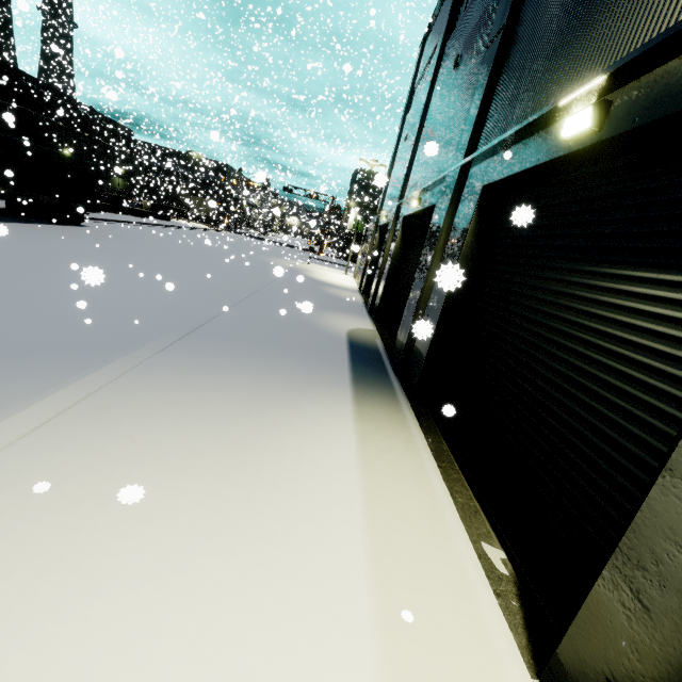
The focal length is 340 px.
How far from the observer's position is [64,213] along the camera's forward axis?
66.5 feet

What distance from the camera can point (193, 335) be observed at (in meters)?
7.75

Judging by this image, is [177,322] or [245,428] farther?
[177,322]

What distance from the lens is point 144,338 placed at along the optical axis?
24.9 ft

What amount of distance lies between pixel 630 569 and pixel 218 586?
2929mm

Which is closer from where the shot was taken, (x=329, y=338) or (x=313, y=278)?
(x=329, y=338)

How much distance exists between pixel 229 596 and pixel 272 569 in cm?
40

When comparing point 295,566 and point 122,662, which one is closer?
point 122,662

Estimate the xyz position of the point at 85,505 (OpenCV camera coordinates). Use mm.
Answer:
(-2298, 1482, 3070)

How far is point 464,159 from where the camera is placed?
7125 mm

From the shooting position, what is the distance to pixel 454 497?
4.70m

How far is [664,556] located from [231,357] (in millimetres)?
6604

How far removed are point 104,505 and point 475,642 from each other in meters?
3.40

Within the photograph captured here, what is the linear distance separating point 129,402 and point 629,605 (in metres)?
5.48

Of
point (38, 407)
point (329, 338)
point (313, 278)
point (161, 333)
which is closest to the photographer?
point (38, 407)

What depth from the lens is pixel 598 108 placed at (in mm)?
3453

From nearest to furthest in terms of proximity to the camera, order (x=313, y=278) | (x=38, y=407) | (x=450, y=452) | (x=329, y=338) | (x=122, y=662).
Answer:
(x=122, y=662) < (x=38, y=407) < (x=450, y=452) < (x=329, y=338) < (x=313, y=278)

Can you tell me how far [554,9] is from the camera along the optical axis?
5.11 metres

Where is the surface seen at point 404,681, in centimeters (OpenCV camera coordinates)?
(44, 238, 238)

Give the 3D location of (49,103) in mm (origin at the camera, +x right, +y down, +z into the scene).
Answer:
(-30982, -25205, 36250)

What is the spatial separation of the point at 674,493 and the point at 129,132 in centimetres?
6436

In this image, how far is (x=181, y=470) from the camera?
3752 mm

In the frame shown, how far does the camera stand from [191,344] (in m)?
7.20
